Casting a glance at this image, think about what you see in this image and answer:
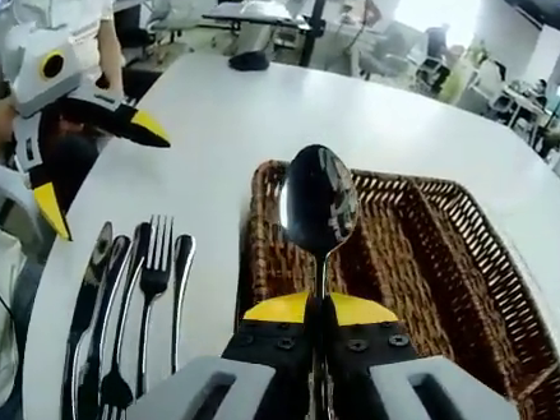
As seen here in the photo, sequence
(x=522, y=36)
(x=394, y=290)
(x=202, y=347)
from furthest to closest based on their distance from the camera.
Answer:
(x=522, y=36), (x=394, y=290), (x=202, y=347)

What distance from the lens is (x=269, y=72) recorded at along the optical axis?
558 mm

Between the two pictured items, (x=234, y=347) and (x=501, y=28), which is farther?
(x=501, y=28)

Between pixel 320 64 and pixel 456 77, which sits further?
pixel 456 77

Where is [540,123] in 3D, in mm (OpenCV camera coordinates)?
(3544, -1081, 2253)

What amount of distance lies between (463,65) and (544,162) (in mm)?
3216

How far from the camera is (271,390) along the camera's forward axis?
0.058 m

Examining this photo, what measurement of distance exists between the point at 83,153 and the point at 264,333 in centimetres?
68.6

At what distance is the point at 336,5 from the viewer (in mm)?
1767

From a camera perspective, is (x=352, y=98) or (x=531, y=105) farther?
(x=531, y=105)

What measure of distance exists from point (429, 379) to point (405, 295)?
18.5 cm

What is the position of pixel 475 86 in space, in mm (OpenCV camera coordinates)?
(2462, -1532, 2503)

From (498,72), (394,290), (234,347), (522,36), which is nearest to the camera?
(234,347)

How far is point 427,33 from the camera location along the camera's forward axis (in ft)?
8.678

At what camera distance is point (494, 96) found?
2302mm

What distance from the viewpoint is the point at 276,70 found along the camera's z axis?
571mm

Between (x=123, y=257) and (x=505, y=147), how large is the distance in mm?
913

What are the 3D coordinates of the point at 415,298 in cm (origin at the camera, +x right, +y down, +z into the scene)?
(12.1, 8.5, 21.9)

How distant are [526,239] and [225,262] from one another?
45.1cm

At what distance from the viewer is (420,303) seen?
21.5 cm

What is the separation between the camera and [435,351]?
0.180 metres

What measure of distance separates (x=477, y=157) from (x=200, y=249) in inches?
22.66

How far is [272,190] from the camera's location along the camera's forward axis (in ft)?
0.883
